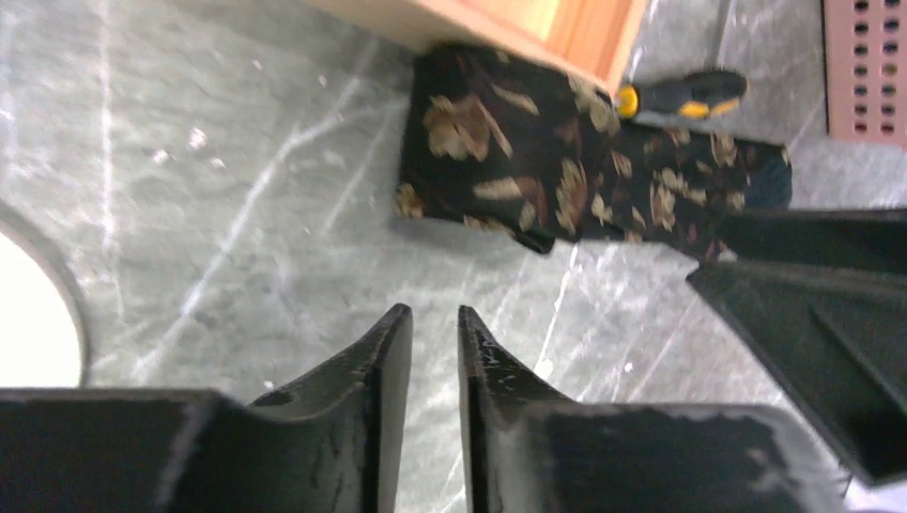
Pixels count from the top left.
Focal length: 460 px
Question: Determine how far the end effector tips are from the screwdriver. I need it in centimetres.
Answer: 20.0 cm

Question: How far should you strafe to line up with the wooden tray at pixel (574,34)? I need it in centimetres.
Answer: 5.7 cm right

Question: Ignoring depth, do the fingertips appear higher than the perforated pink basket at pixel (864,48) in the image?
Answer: no

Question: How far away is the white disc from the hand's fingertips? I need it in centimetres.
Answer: 12.6 cm

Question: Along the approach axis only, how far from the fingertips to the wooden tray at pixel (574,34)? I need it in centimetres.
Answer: 11.8 cm

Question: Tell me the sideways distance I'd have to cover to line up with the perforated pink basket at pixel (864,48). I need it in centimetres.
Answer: 28.2 cm right

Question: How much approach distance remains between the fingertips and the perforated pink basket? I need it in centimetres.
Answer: 22.7 cm

